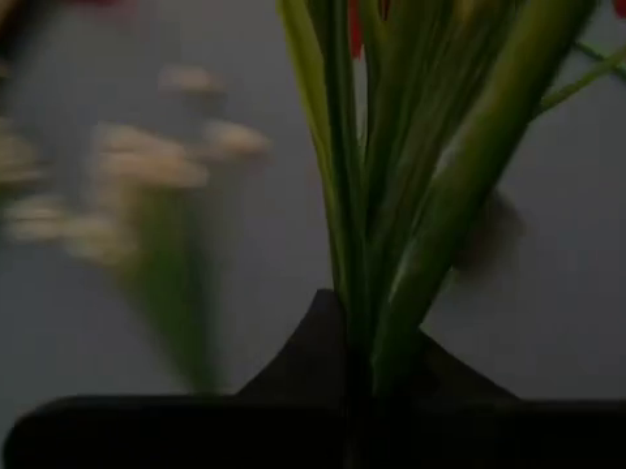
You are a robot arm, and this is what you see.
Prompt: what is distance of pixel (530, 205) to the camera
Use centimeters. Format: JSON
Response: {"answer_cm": 22.7}

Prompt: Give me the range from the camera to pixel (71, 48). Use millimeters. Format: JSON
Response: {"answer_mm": 480}

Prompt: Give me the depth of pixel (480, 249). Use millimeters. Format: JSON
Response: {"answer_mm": 229}

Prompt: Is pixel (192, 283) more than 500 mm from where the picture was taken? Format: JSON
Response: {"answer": false}

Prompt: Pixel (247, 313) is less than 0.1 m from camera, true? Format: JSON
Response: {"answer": false}

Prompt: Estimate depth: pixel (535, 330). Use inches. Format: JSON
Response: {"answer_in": 8.1}

